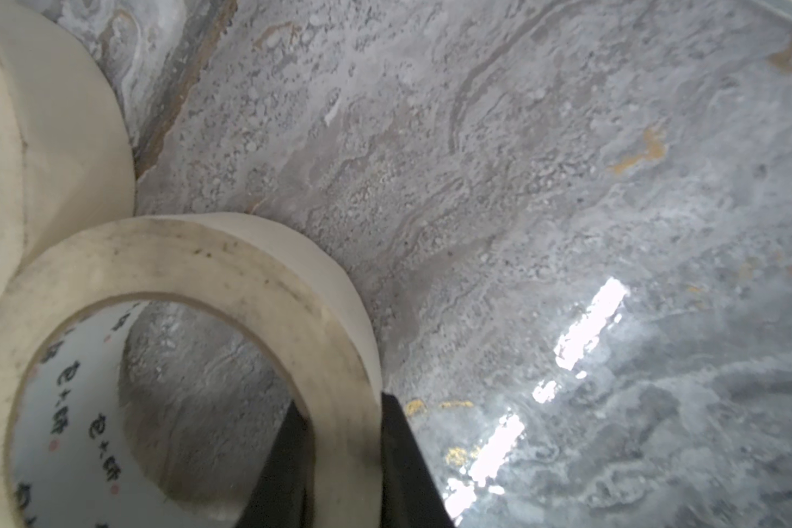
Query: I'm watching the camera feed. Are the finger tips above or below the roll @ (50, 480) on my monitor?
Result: Above
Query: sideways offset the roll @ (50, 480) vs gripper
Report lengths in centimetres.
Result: Left 8 cm
